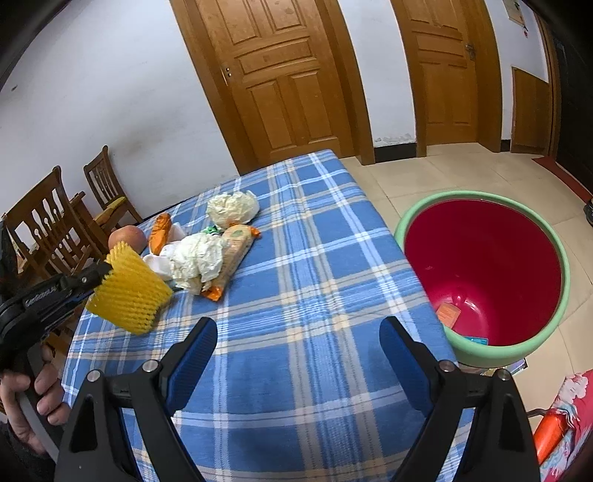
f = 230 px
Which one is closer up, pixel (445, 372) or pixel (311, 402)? Pixel (445, 372)
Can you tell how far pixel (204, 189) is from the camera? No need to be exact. 64 inches
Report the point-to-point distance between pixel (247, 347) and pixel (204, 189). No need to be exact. 67 inches
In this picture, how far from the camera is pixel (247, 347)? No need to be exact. 7 inches
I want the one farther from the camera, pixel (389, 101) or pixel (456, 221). Pixel (389, 101)
